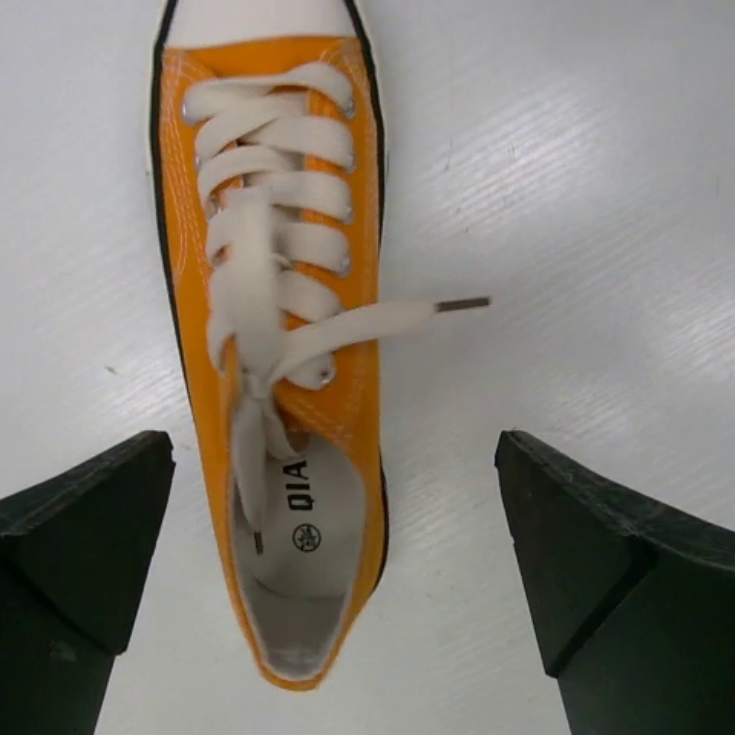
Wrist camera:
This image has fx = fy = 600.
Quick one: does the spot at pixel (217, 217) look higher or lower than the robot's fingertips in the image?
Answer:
higher
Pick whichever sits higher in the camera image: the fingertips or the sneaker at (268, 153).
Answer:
the sneaker at (268, 153)
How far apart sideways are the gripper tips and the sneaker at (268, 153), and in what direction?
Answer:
left by 2.0 cm
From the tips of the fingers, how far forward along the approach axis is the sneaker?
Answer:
around 8.2 cm
